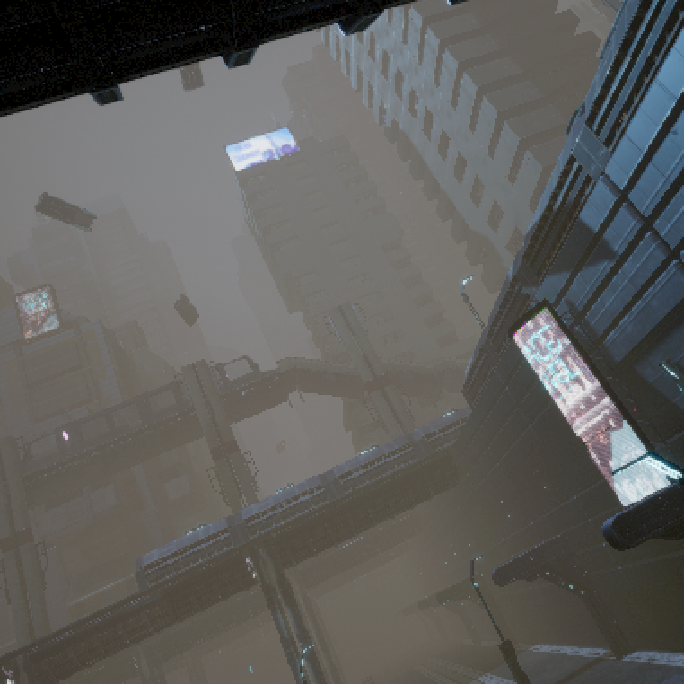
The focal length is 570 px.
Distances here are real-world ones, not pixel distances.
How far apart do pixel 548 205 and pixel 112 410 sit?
44416 millimetres

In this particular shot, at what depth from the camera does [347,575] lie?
6632 centimetres

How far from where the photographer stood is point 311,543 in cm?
3408

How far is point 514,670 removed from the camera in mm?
21985

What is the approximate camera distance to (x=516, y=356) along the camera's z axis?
22.3 m

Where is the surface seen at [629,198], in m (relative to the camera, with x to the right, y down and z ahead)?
(6.88, -3.44, 13.39)

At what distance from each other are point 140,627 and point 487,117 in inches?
1624

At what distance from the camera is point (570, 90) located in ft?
144

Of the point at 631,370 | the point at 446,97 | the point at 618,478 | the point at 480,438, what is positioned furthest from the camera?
the point at 446,97

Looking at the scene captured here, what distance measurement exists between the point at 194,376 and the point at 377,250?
108 ft

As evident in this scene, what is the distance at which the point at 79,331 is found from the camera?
68636 mm

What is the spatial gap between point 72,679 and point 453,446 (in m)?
39.5

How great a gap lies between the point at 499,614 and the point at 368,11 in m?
41.5

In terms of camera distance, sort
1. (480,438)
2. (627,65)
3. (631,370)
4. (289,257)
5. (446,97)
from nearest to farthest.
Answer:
(627,65), (631,370), (480,438), (446,97), (289,257)

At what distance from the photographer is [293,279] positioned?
73.2 m

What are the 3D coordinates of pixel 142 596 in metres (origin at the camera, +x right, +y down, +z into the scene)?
(-11.03, 14.17, 32.83)

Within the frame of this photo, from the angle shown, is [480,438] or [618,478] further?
[480,438]

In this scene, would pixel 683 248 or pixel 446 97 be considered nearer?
pixel 683 248

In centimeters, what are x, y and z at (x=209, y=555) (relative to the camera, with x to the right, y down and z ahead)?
(-752, 1217, 3346)

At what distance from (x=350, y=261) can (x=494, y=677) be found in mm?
51644

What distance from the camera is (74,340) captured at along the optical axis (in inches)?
2699

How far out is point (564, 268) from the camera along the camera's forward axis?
55.6 ft

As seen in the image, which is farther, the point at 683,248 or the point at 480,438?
the point at 480,438
